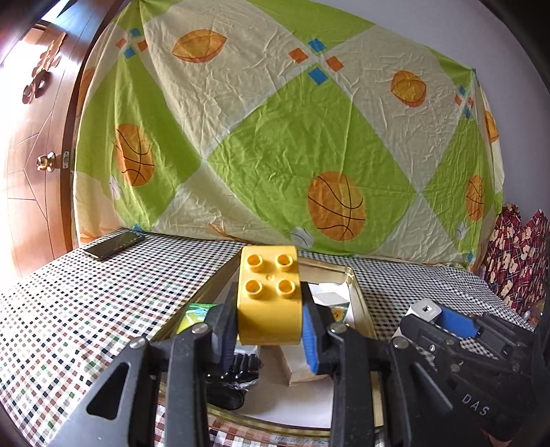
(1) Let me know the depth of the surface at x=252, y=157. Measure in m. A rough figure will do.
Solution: ~0.43 m
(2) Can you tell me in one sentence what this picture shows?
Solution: A black robotic gripper holds a yellow toy brick above an open container of assorted items, with a patterned fabric hanging behind and a wooden door to the left.
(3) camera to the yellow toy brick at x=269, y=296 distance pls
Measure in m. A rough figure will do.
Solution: ~0.10 m
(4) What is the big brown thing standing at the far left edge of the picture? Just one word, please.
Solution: Door
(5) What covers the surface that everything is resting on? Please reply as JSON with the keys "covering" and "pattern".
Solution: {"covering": "cloth", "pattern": "checked"}
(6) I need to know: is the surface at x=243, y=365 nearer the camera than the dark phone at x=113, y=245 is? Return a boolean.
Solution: True
